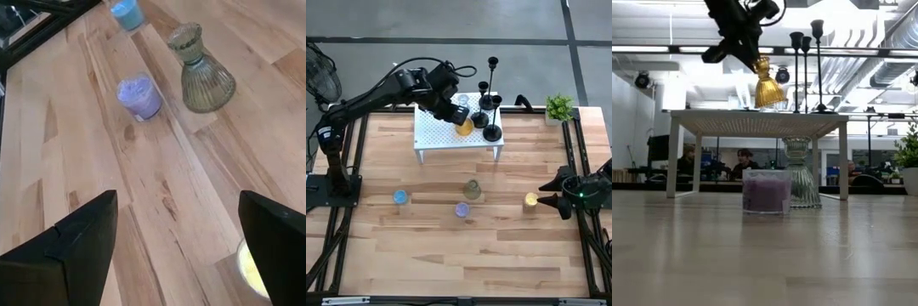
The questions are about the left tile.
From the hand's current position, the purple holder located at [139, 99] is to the left.
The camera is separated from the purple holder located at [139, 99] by 351 mm.
